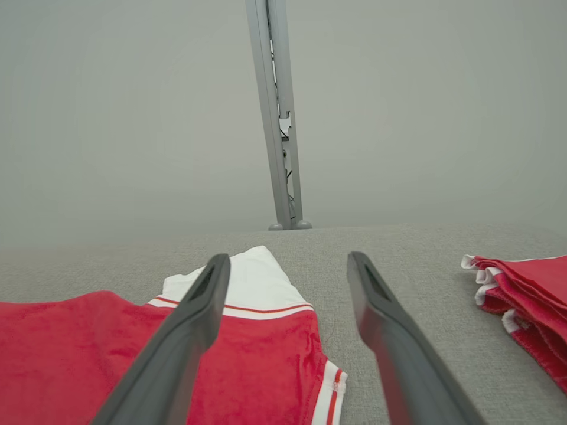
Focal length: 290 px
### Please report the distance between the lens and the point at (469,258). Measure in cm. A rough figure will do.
28 centimetres

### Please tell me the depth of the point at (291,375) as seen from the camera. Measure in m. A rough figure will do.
0.20 metres

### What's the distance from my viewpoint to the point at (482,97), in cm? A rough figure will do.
59 centimetres

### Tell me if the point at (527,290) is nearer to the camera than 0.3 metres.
yes

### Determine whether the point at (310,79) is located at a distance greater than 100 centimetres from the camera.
no

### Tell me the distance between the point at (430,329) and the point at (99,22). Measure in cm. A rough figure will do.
79 centimetres

